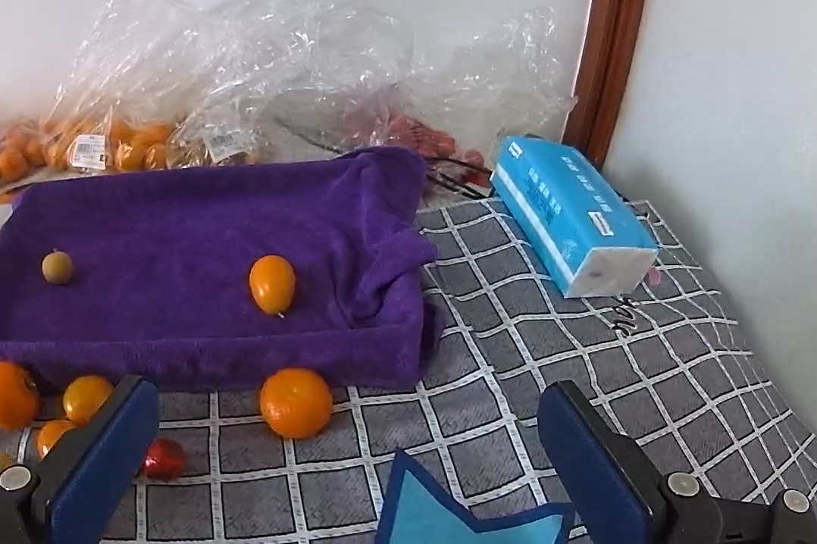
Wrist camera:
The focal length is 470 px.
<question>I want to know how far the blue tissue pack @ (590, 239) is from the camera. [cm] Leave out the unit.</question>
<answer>30.9</answer>
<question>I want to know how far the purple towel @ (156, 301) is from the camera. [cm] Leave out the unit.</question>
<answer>31.8</answer>
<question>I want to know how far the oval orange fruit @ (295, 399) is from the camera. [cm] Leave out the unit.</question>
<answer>24.1</answer>
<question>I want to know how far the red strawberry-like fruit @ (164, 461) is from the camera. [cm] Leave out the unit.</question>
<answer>21.3</answer>
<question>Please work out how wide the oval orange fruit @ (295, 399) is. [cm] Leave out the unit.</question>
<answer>4.0</answer>
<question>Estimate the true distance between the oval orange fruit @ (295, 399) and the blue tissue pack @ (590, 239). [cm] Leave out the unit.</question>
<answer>23.3</answer>
